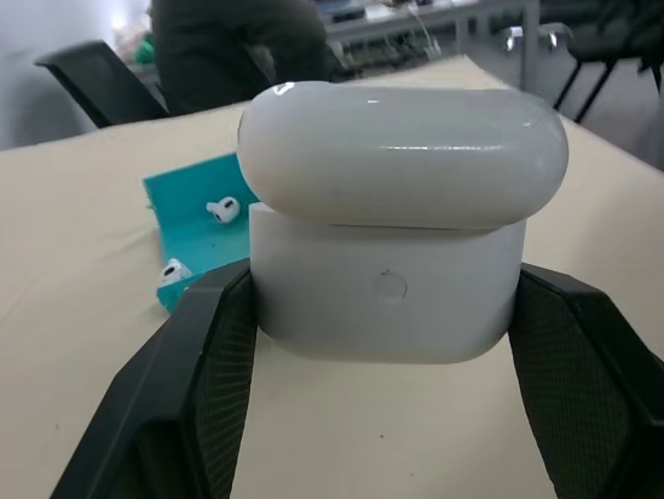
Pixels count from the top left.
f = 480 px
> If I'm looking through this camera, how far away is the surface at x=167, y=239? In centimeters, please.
approximately 37 cm
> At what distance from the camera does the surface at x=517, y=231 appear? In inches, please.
approximately 3 in
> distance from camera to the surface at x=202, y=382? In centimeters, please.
approximately 6 cm
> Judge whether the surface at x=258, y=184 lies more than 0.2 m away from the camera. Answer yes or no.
no
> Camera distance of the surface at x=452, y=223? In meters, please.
approximately 0.08 m
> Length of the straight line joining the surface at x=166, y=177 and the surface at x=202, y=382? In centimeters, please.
approximately 33 cm
